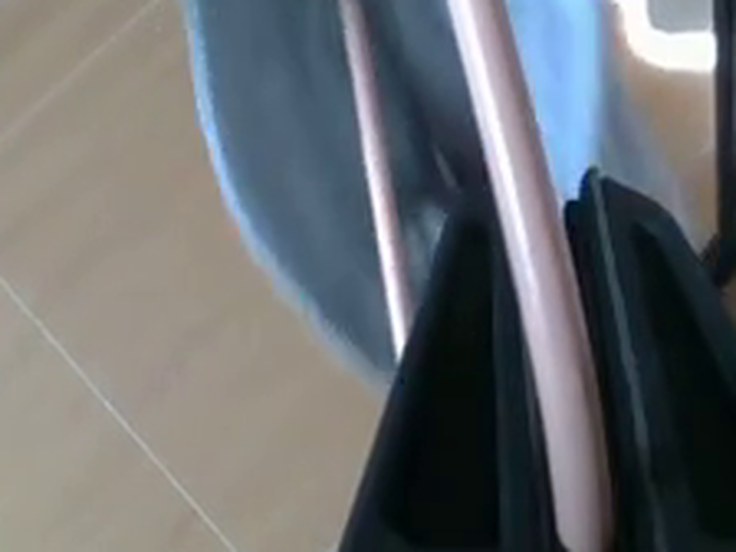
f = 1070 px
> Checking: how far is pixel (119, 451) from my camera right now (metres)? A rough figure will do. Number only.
1.3
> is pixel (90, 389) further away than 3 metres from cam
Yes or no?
no
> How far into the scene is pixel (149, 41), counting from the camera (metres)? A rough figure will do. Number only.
1.5
